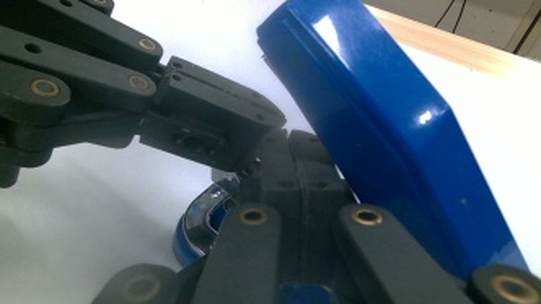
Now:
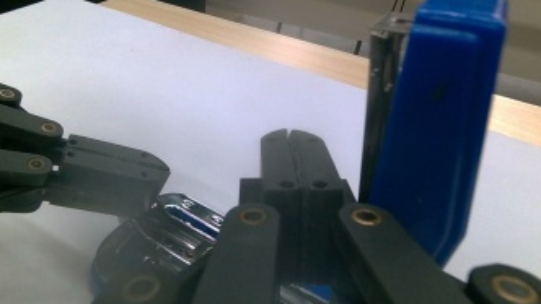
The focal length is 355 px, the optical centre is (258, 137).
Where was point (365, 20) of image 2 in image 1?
[425, 0]
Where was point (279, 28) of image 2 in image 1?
hidden
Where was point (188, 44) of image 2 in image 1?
[261, 1]
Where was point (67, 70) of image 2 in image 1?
[135, 18]
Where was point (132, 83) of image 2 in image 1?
[205, 37]
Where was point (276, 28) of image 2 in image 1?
hidden
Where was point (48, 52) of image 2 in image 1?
out of view
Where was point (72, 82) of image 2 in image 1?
[141, 30]
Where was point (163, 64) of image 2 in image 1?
[236, 19]
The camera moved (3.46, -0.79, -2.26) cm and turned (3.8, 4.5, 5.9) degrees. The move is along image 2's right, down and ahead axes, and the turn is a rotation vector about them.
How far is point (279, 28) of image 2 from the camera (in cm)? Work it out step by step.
In image 1: hidden, so can't triangulate
Depth: about 147.4 cm
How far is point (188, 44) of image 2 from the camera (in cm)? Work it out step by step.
In image 1: (261, 1)
Lens distortion: small
With the camera's turn undone = (261, 1) rotated by (-3.8, -4.5, -5.9) degrees = (221, 29)
Disparity in x = 221 - 188 = 33 px
Pixels from centre = 221 - 258 = -37 px
Depth = (focal length * move right - pixels from centre * move ahead) / disparity = (355 * 3.46 - (-37) * (-2.26)) / 33 = (1228.3 - 83.62) / 33 = 1144.68 / 33 = 34.7 cm
